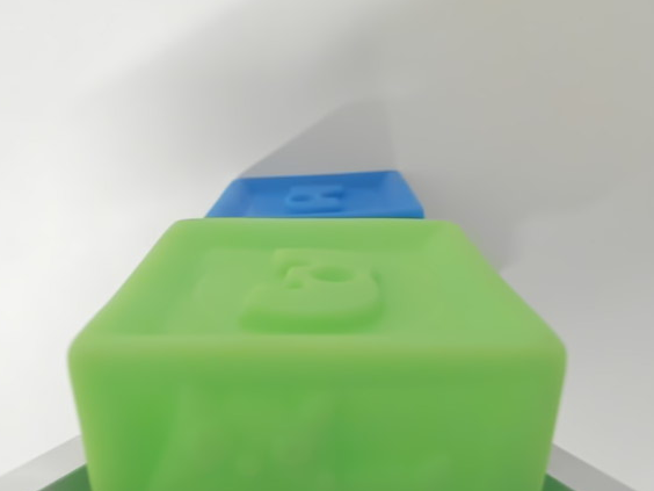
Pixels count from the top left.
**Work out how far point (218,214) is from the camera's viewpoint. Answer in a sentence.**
Point (218,214) has a depth from the camera of 147 millimeters.

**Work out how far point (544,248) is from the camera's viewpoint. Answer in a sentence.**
Point (544,248) has a depth from the camera of 194 millimeters.

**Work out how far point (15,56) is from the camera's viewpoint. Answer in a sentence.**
Point (15,56) has a depth from the camera of 175 millimeters.

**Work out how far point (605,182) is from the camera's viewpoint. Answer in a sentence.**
Point (605,182) has a depth from the camera of 188 millimeters.

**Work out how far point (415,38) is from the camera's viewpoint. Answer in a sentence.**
Point (415,38) has a depth from the camera of 175 millimeters.

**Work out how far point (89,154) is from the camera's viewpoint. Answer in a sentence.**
Point (89,154) has a depth from the camera of 184 millimeters.

